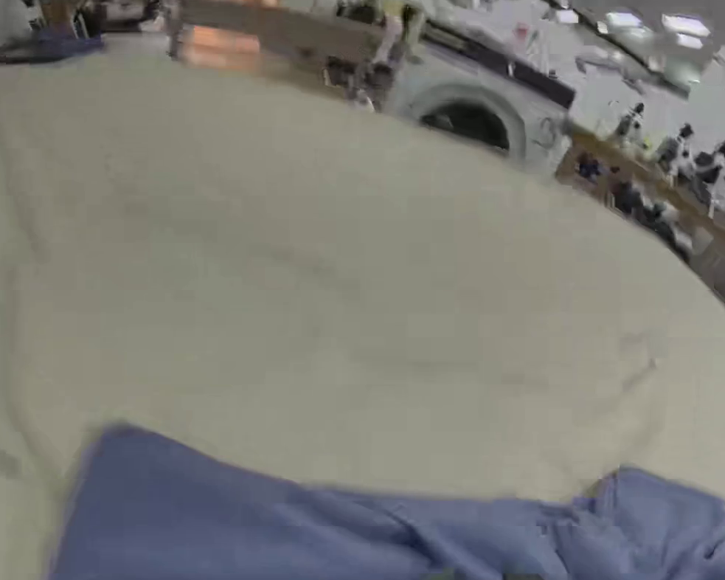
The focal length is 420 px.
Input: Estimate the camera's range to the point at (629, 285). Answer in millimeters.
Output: Roughly 564 mm
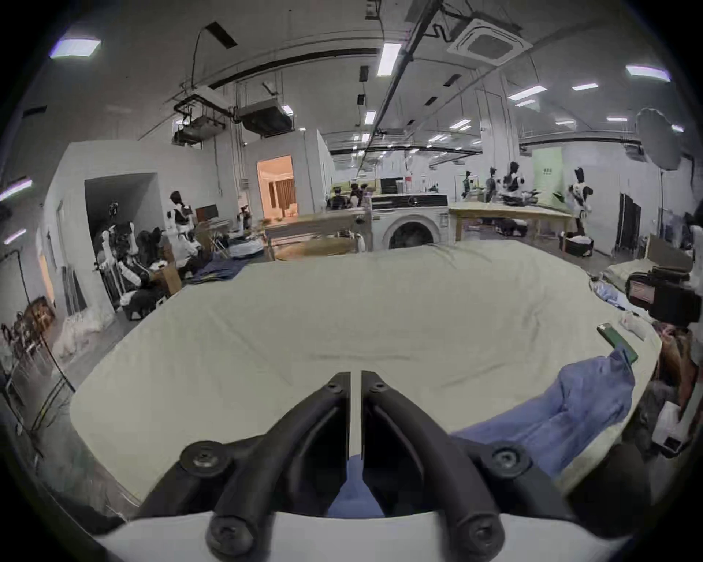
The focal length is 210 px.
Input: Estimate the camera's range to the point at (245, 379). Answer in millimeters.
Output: Roughly 339 mm
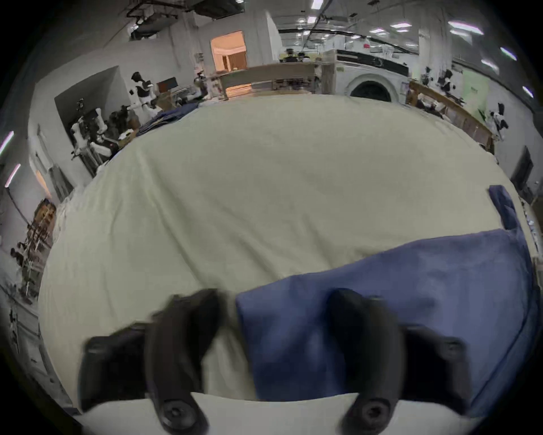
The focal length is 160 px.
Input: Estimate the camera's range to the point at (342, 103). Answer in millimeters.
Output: Roughly 411 mm
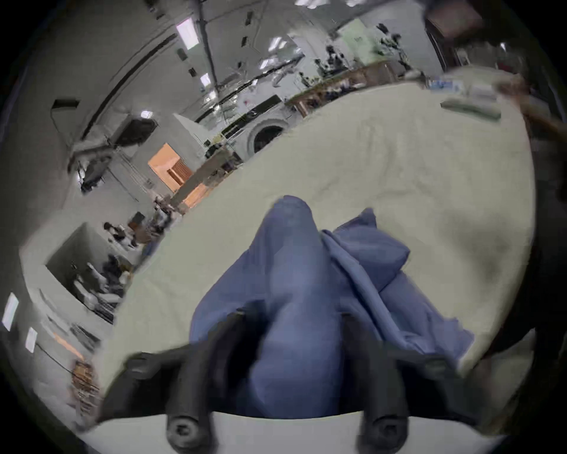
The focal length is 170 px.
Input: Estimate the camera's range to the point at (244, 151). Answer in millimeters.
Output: Roughly 1292 mm
